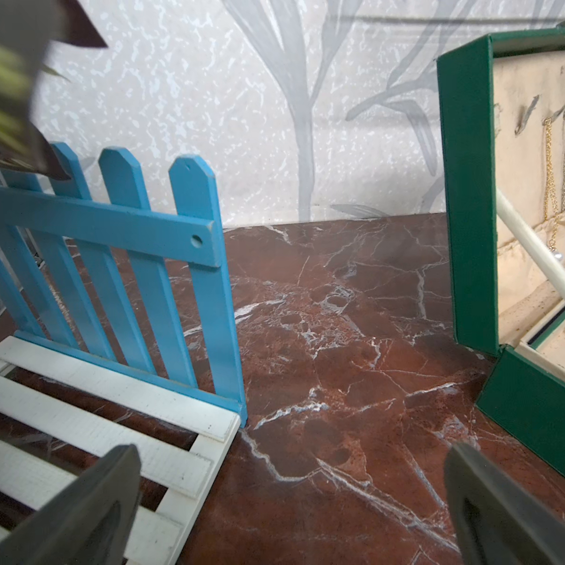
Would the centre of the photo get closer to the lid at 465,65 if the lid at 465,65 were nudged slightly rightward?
no
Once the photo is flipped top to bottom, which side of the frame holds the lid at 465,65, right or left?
right
